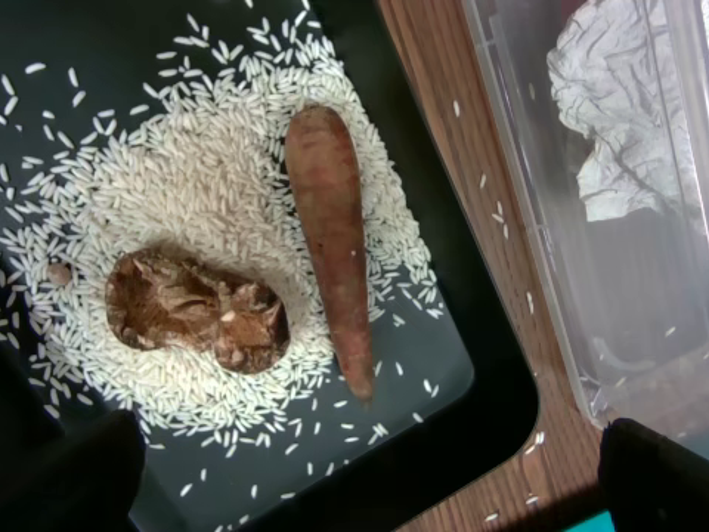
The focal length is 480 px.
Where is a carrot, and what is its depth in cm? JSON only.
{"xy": [321, 154], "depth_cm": 17.3}
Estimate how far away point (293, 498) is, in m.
0.22
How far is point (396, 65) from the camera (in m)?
0.16
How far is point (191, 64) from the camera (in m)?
0.18
